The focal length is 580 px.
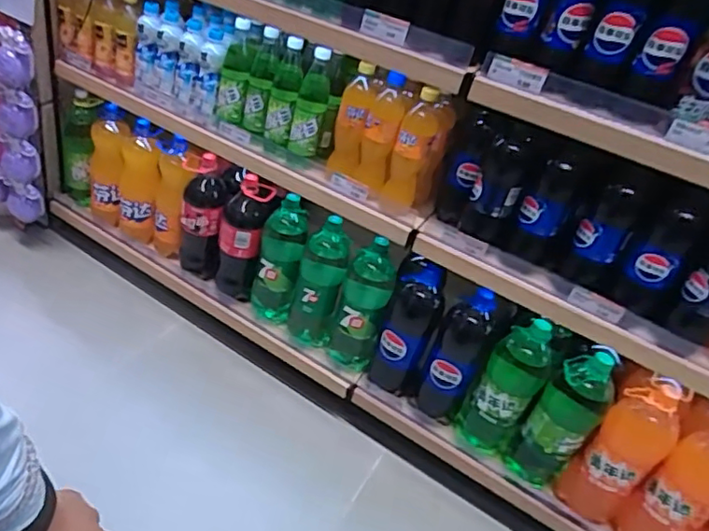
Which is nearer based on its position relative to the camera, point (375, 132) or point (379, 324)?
point (375, 132)

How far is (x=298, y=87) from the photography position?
123.3 cm

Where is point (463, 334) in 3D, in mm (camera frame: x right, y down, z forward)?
(209, 135, 1178)

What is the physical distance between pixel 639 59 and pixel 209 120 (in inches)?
33.37

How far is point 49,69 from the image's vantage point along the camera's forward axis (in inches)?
58.20

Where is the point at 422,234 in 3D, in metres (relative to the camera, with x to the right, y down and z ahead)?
(0.126, -0.059, 1.125)

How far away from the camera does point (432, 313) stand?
118.8cm

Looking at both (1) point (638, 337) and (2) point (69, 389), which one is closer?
(1) point (638, 337)

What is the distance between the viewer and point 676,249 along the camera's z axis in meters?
0.94

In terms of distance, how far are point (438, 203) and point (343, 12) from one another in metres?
0.41

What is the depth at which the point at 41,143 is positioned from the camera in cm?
155.1

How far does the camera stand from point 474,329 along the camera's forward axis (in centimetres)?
116.9

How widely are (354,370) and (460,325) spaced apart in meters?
0.28

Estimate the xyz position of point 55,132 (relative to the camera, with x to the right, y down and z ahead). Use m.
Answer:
(-0.843, -0.374, 1.542)

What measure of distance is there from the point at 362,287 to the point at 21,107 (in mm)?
969

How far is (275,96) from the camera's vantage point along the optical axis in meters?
1.19

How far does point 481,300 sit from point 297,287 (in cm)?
41.2

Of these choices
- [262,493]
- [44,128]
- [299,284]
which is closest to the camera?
[262,493]

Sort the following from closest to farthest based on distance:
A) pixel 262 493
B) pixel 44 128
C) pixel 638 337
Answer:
pixel 638 337 → pixel 262 493 → pixel 44 128

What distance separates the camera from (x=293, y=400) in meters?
1.41

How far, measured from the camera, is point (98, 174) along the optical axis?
1.52 m

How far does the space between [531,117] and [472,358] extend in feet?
1.59

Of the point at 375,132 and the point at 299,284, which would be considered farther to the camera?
the point at 299,284
